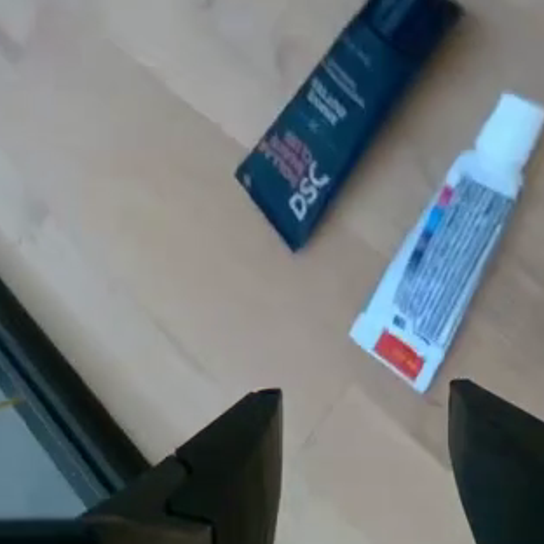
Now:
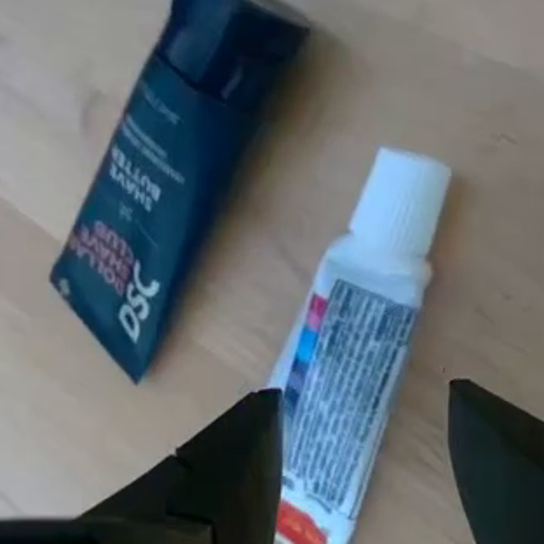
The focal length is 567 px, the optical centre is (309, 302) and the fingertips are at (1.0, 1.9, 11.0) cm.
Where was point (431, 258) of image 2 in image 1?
[525, 171]
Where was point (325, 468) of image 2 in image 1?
[431, 309]
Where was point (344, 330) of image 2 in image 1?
[463, 209]
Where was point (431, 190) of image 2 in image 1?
[533, 124]
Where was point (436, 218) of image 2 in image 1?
[534, 143]
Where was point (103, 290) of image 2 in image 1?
[280, 183]
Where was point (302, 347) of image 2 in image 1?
[431, 221]
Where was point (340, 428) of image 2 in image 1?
[448, 278]
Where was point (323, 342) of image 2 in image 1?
[446, 217]
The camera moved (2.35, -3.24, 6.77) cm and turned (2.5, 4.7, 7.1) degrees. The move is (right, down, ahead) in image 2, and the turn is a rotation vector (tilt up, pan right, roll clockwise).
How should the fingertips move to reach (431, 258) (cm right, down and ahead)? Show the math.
In image 1: (525, 171)
Lens distortion: small
With the camera's turn undone = (525, 171) rotated by (-2.5, -4.7, -7.1) degrees = (456, 178)
Parallax in y = 178 - 258 = -80 px
Pixels from centre = 178 - 302 = -124 px
Depth = (focal length * move down - pixels from centre * move ahead) / parallax = (567 * (-3.24) - (-124) * 6.77) / (-80) = (-1837.08 - (-839.48)) / (-80) = -997.6 / (-80) = 12.5 cm
Right of the camera = (x - centre x) * depth / focal length = (431 - 309) * 12.5 / 567 = 2.7 cm
Down from the camera = (y - centre y) * depth / focal length = (258 - 302) * 12.5 / 567 = -1.0 cm
Offset = (right, down, depth) - fingertips = (2.7, -1.0, 12.5) - (1.0, 1.9, 11.0) = (1.7, -2.9, 1.5) cm
Is that point where the fingertips would close? no
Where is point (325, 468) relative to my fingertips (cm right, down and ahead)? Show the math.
In image 1: (431, 309)
Lens distortion: small
With the camera's turn undone = (431, 309) rotated by (-2.5, -4.7, -7.1) degrees = (385, 321)
Parallax in y = 321 - 468 = -147 px
Pixels from centre = 321 - 302 = 19 px
Depth = (focal length * move down - pixels from centre * move ahead) / parallax = (567 * (-3.24) - 19 * 6.77) / (-147) = (-1837.08 - 128.63) / (-147) = -1965.71 / (-147) = 13.4 cm
Right of the camera = (x - centre x) * depth / focal length = (325 - 309) * 13.4 / 567 = 0.4 cm
Down from the camera = (y - centre y) * depth / focal length = (468 - 302) * 13.4 / 567 = 3.9 cm
Offset = (right, down, depth) - fingertips = (0.4, 3.9, 13.4) - (1.0, 1.9, 11.0) = (-0.6, 2.0, 2.4) cm
Is that point where the fingertips would close? no
